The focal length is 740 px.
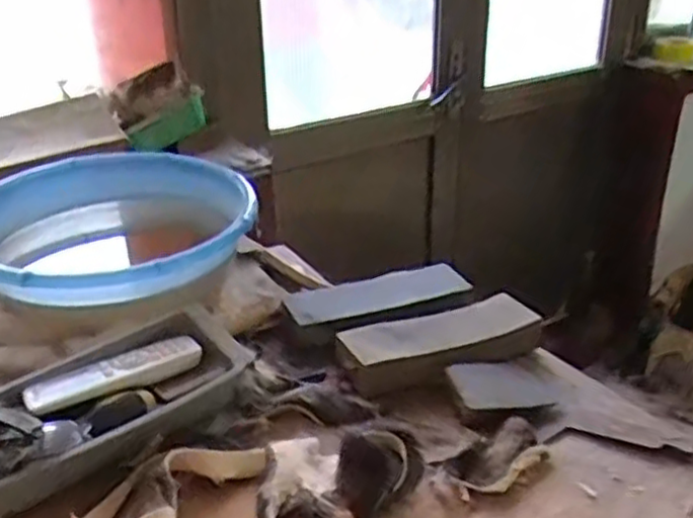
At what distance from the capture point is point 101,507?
23.43 inches

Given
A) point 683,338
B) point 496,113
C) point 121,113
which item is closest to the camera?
point 121,113

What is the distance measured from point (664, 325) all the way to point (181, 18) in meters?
1.883

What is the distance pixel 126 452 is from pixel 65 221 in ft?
1.506

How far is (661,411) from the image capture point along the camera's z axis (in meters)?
2.359

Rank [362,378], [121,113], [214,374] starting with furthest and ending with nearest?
[121,113], [362,378], [214,374]

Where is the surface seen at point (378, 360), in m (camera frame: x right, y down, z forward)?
(0.033, 0.106, 0.767)

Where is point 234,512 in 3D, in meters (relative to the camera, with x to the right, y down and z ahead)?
(-0.092, 0.208, 0.606)

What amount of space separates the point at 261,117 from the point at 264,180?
0.151 metres

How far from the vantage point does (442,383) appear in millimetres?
770

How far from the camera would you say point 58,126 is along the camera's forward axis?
3.852 ft

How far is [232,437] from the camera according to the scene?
69.0 cm

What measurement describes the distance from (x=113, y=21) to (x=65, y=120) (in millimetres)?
267

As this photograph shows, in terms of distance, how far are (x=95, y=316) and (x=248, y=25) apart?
79.2 cm

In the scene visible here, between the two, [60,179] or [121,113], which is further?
[121,113]

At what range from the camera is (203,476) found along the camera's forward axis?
0.636 metres

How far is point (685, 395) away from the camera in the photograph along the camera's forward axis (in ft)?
7.737

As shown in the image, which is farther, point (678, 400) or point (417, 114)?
point (678, 400)

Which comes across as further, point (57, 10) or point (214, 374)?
point (57, 10)

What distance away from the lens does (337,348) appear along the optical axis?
2.577 ft

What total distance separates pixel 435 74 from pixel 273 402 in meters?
1.107

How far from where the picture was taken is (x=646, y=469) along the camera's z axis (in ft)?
2.195

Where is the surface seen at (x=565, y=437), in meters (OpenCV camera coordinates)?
(0.209, 0.171, 0.706)
